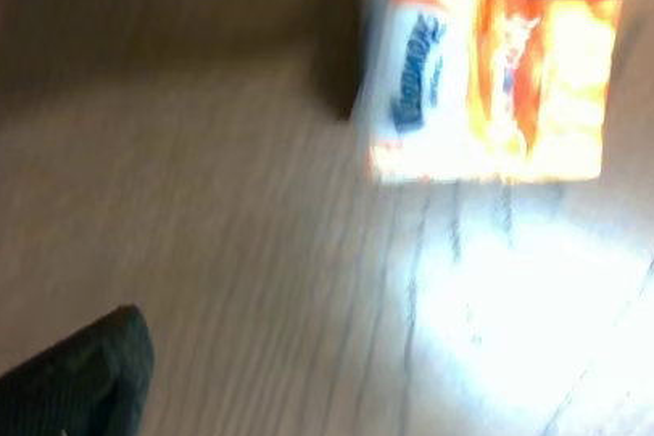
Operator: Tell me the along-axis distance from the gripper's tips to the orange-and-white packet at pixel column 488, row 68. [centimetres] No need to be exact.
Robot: 7 centimetres.
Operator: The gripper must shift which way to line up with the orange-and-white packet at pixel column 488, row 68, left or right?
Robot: Right.
